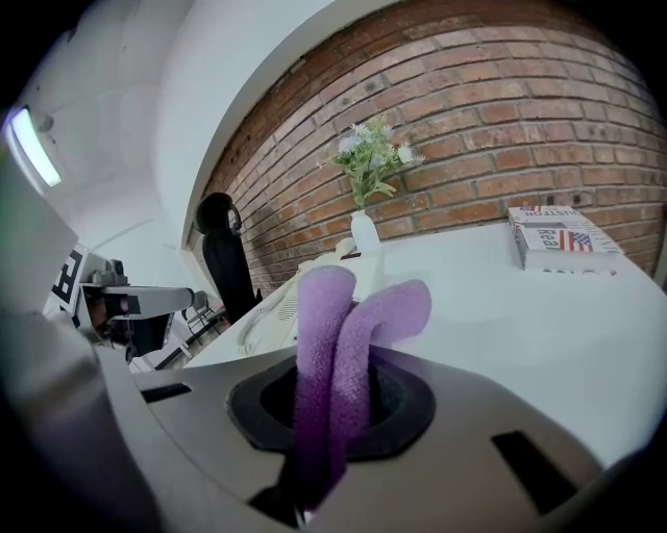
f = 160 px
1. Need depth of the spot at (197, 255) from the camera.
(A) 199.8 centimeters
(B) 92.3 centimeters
A
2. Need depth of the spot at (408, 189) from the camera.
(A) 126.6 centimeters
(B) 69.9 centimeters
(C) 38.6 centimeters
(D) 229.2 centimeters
C
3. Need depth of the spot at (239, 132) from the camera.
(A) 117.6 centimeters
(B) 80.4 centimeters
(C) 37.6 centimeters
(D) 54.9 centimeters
D
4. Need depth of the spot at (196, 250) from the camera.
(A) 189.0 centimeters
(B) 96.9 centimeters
A
